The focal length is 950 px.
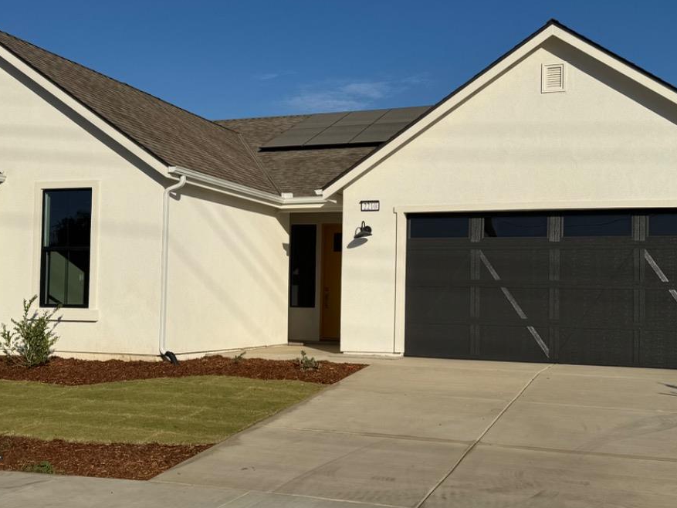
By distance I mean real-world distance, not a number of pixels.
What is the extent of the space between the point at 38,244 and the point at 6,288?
3.27 feet

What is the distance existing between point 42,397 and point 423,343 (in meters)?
6.71

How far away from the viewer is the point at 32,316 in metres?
16.2

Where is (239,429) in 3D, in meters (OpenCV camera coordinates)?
(-1.12, 1.99, 10.68)

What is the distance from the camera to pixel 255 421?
36.4ft

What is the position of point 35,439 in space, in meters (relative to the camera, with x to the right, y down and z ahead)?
(-3.37, 2.07, 10.37)

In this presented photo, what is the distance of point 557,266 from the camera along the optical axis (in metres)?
15.7

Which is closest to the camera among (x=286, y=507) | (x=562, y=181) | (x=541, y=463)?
(x=286, y=507)

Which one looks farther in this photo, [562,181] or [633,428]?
[562,181]

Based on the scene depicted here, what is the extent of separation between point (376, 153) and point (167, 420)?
7.08 m

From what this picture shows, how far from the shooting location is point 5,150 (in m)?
16.9

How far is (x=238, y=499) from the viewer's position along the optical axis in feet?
25.8

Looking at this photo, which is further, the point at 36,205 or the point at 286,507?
the point at 36,205

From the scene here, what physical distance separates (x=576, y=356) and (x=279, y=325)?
20.6ft

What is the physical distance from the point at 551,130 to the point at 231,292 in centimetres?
636

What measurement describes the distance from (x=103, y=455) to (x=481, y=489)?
152 inches

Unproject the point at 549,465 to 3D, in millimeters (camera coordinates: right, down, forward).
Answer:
(1996, 2006, 9111)

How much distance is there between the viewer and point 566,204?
1560 cm

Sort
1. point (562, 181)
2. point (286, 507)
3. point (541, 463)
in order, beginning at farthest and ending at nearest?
point (562, 181)
point (541, 463)
point (286, 507)

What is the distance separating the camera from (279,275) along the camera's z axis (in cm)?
1941

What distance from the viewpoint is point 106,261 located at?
628 inches

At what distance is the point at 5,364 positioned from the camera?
15301mm
